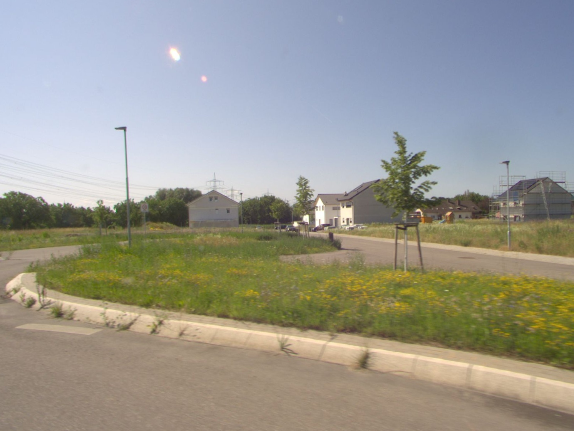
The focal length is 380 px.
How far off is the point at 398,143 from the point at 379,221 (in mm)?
58825

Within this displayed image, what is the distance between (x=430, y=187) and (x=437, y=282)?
15.2 ft

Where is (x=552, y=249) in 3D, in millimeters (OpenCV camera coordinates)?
(13851, 1676, 18600)

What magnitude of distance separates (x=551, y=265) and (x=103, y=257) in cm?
1721

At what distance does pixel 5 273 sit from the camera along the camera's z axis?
12924mm

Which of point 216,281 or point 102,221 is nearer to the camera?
point 216,281

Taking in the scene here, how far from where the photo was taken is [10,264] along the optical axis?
54.3ft

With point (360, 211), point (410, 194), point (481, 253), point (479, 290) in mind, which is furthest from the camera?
point (360, 211)

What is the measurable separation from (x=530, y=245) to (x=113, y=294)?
21.4 meters

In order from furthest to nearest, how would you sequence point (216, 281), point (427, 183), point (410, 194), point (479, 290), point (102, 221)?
1. point (102, 221)
2. point (410, 194)
3. point (427, 183)
4. point (216, 281)
5. point (479, 290)

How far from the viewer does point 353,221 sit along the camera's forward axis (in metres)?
67.5

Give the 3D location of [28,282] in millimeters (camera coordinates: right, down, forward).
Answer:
(-5991, 1510, 9325)

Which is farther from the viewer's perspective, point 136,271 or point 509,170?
point 509,170

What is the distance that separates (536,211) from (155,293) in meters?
81.3

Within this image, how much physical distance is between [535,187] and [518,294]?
261ft

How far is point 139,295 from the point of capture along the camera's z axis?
6.62 metres

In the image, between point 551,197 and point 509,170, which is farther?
point 551,197

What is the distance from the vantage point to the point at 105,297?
704 cm

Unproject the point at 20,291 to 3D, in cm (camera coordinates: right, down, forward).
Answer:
(-557, 154, 841)

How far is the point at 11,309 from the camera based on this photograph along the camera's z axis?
7.10 meters

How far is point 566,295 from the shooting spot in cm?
501

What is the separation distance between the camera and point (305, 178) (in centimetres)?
2589

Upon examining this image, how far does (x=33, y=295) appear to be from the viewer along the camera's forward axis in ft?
24.3
